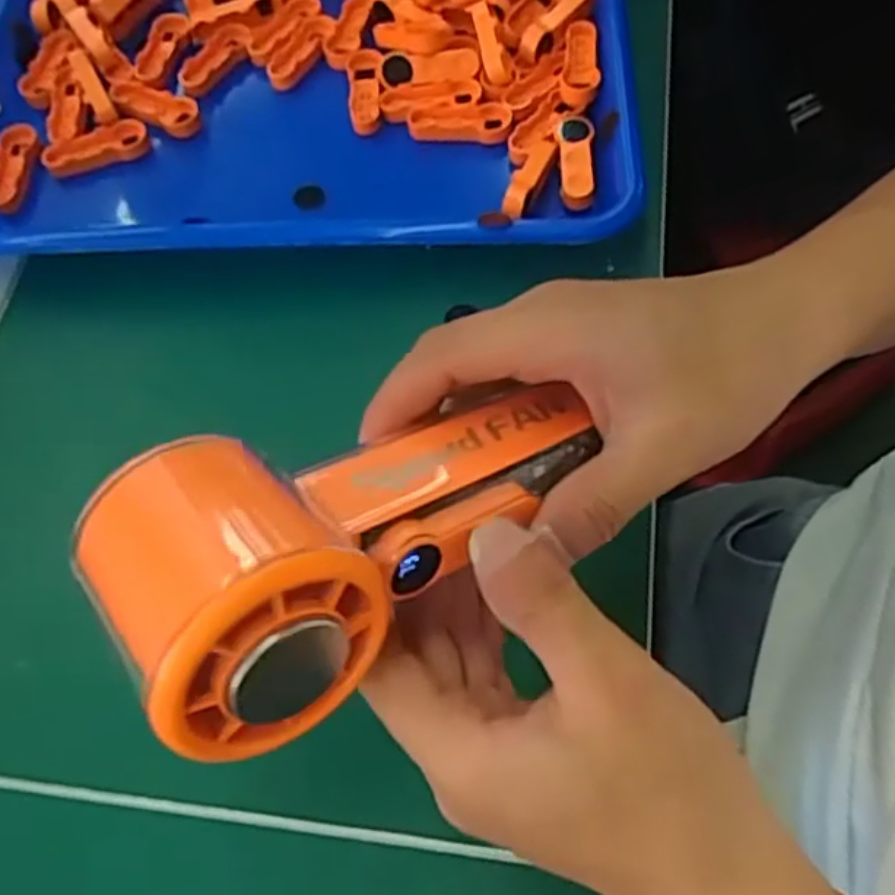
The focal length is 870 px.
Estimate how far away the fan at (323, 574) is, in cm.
22.4
